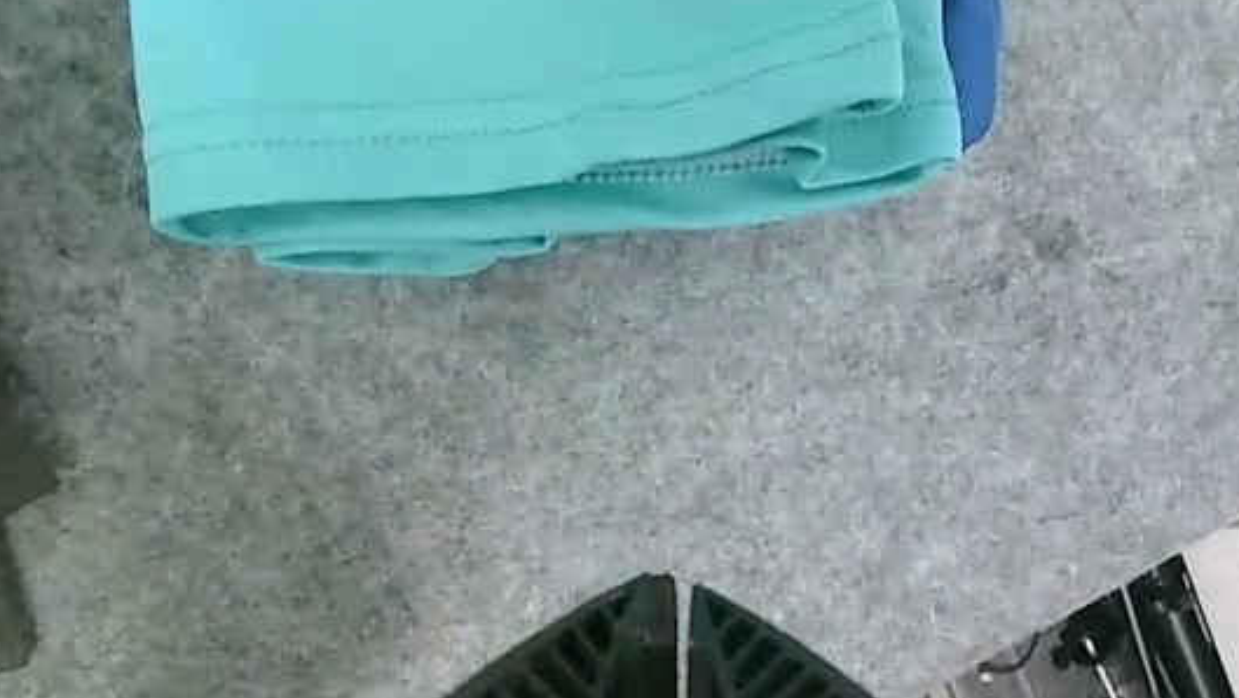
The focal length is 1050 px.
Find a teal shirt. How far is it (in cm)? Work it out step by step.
Location: (521, 40)
Edge pixels: (134, 74), (1001, 74)
Size in pixels = 1001 - 134 = 867 px
Physical size: about 16.5 cm
Depth = focal length * physical size / size in pixels = 1050 * 16.5 / 867 = 20.0 cm
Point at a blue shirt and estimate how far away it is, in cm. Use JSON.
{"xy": [973, 17], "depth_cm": 21.7}
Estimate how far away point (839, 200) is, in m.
0.212
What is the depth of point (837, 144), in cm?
20.2
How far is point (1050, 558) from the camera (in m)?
0.308
